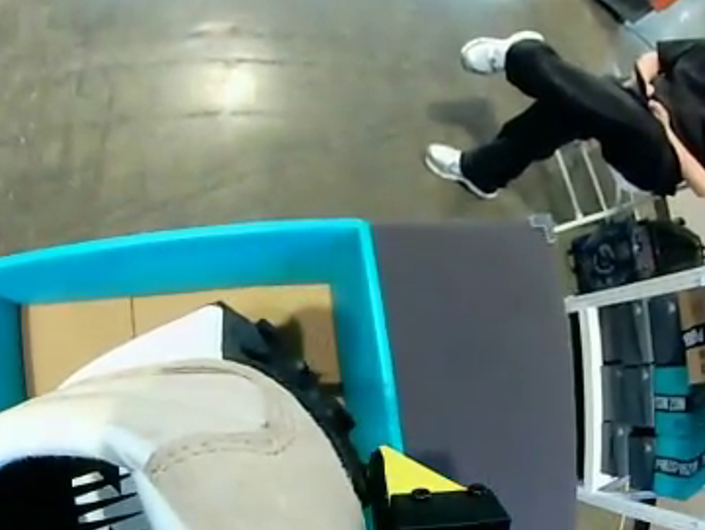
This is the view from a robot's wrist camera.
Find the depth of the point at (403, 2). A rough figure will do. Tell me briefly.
Estimated at 1.66 m.

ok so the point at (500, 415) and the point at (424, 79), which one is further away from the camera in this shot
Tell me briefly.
The farther one is the point at (424, 79).

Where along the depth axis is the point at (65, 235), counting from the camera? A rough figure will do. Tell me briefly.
Its depth is about 1.08 m.

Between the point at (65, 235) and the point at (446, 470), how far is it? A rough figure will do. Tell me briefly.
I'd say 1.27 m.

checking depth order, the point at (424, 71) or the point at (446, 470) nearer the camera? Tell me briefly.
The point at (446, 470) sits closer.

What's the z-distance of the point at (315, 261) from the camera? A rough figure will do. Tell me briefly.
Around 0.37 m.

